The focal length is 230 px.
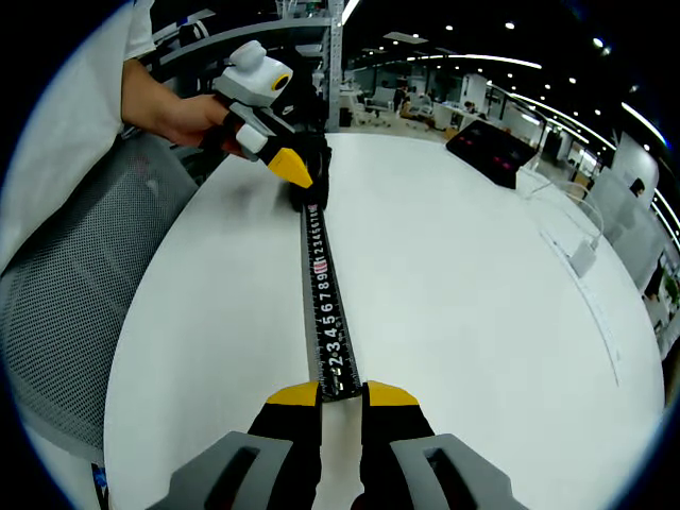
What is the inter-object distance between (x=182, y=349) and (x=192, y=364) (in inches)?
0.76

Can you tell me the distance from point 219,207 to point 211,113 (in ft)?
0.451

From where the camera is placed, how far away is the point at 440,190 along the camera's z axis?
0.334m

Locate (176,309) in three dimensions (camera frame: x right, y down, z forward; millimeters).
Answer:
(-155, 37, 166)

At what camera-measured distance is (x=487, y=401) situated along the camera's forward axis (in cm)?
12.1

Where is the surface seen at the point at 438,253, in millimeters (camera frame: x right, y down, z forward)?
(103, -18, 229)

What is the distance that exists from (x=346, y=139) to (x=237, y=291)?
19.91 inches

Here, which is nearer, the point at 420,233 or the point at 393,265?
the point at 393,265

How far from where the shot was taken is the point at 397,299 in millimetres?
187

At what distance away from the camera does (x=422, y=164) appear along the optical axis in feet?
1.369

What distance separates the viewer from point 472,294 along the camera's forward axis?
0.626ft

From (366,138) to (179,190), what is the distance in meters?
0.478

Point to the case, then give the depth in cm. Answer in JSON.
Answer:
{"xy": [313, 171], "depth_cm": 24.0}

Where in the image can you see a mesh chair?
(64, 308)

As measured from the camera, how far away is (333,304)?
6.30 inches

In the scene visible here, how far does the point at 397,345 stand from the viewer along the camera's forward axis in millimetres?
158

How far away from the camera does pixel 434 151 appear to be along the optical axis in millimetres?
502

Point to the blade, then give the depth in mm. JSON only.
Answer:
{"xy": [326, 312], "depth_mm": 154}

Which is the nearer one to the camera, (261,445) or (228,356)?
(261,445)

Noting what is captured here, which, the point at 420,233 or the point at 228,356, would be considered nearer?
the point at 228,356
